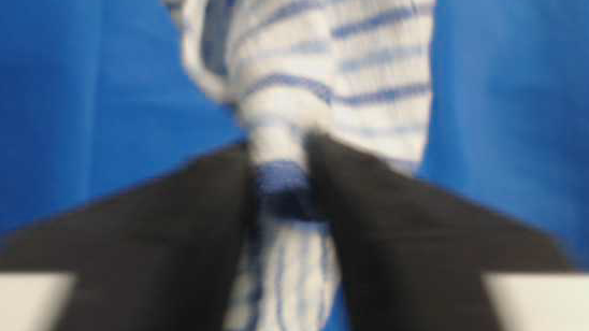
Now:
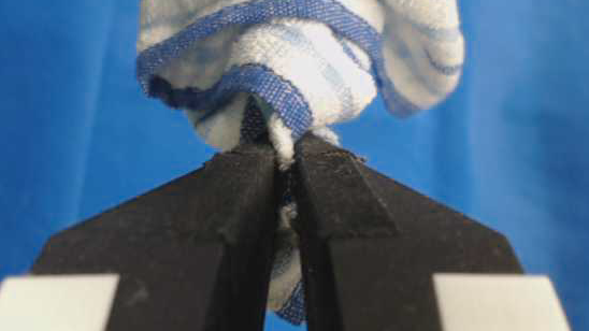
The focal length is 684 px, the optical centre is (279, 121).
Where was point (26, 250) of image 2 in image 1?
hidden
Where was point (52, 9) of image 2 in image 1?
[44, 38]
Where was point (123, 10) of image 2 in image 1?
[112, 32]
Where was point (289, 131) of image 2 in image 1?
moved
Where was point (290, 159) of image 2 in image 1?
moved
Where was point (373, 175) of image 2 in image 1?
on the gripper
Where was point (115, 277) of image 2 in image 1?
on the gripper
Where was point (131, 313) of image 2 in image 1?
on the gripper
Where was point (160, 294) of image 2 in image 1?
on the gripper
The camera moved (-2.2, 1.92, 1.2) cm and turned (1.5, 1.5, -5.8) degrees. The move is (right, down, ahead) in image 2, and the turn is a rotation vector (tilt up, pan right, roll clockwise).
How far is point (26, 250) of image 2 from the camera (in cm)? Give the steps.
In image 1: hidden, so can't triangulate
Depth by eye ≈ 55.5 cm
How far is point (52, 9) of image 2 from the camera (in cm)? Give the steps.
In image 1: (44, 38)
Lens distortion: small
Corrected for the turn = (44, 38) rotated by (-1.5, -1.5, 5.8) degrees = (33, 31)
Disparity in y = 31 - 9 = 22 px
Pixels from centre = 31 - 121 = -90 px
Depth = (focal length × move down - pixels from centre × move ahead) / disparity = (684 × 1.92 - (-90) × 1.2) / 22 = (1313.28 - (-108)) / 22 = 1421.28 / 22 = 64.6 cm
